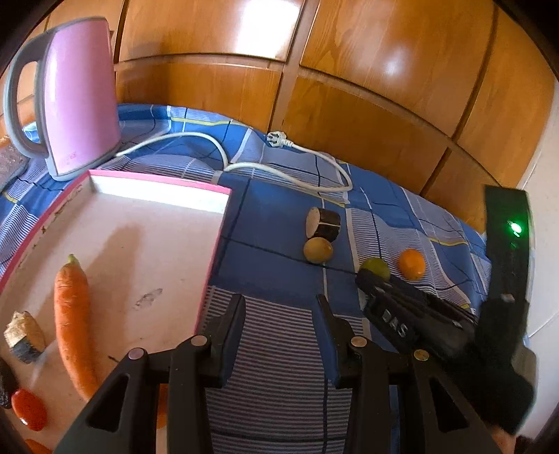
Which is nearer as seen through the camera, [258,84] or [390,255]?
[390,255]

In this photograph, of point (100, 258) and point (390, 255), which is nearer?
point (100, 258)

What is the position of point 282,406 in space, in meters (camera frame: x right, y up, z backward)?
(0.003, -0.105, -0.108)

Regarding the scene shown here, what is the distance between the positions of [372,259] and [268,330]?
0.12m

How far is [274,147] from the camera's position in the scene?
35.0 centimetres

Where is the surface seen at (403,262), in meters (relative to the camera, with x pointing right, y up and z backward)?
(0.148, -0.023, -0.221)

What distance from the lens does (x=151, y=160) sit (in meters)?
0.23

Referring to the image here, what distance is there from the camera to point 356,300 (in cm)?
18.6

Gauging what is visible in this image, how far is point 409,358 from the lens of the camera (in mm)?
62

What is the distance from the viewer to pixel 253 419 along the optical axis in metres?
0.10

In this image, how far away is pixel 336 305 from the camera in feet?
0.58

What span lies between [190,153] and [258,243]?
0.18 meters

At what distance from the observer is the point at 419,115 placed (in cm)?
30.4

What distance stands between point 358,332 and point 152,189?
0.769 ft

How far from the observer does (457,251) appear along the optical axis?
294mm

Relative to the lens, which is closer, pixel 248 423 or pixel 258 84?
pixel 248 423

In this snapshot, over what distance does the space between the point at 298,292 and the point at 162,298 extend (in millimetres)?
109

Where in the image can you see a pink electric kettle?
(77, 94)
